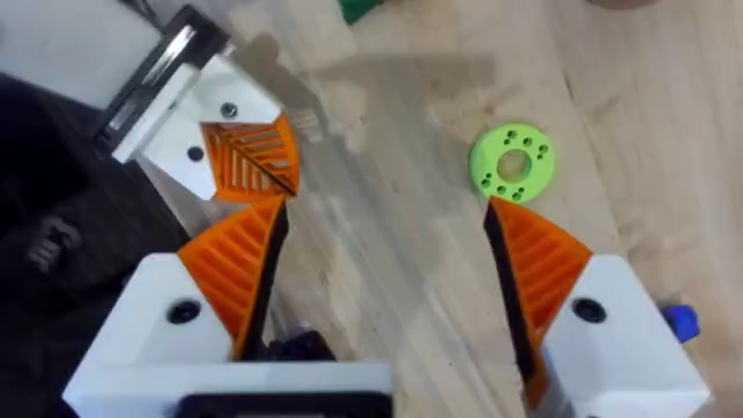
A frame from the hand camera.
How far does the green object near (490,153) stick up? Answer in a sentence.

The green object near (490,153) stands 2.1 centimetres high.

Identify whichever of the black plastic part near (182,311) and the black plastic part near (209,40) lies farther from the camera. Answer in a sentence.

Of the black plastic part near (182,311) and the black plastic part near (209,40), the one sitting further away is the black plastic part near (209,40).

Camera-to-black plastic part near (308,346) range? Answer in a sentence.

The black plastic part near (308,346) sits 53.3 centimetres from the camera.

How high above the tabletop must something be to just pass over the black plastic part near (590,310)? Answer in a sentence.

Measured up from the tabletop, the highest point of the black plastic part near (590,310) is at 38.3 centimetres.

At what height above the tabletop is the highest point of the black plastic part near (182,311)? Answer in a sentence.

Measured up from the tabletop, the highest point of the black plastic part near (182,311) is at 38.2 centimetres.

